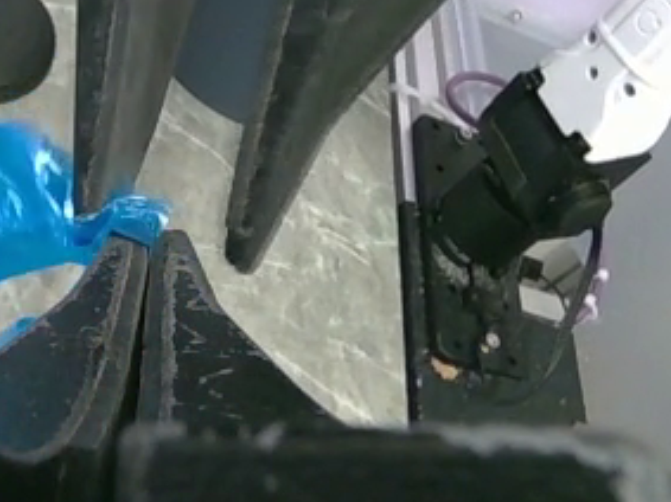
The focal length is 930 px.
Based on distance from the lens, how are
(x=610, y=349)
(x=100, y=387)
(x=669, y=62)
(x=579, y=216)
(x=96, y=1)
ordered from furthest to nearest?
(x=610, y=349)
(x=579, y=216)
(x=669, y=62)
(x=96, y=1)
(x=100, y=387)

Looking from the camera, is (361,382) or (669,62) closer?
(669,62)

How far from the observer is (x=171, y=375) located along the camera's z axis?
87mm

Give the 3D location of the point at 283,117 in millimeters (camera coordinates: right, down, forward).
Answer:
(-7, -19, 129)

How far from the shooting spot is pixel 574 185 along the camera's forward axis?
1.795 ft

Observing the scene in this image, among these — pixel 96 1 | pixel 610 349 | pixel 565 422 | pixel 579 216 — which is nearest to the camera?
pixel 96 1

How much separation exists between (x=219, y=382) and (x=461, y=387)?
20.44 inches

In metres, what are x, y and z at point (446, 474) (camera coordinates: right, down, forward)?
(0.004, 0.008, 0.035)

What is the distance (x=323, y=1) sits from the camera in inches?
4.80

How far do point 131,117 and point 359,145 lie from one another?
0.529 meters

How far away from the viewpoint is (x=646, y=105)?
0.511 meters

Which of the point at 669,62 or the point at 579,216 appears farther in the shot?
the point at 579,216

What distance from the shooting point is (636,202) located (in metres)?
0.791

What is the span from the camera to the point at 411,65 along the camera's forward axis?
2.440ft

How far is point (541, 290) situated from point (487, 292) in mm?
51

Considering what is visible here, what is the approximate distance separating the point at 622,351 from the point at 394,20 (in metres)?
0.567

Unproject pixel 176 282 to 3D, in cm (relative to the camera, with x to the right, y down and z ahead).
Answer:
(-2.0, 0.4, 11.5)

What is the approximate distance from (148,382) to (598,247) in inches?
24.15

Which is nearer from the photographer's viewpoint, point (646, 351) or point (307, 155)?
point (307, 155)

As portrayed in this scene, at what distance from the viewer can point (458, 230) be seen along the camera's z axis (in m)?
0.633

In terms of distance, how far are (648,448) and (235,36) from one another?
1.231 ft

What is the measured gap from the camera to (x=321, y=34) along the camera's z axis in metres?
0.124

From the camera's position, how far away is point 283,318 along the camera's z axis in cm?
55.6
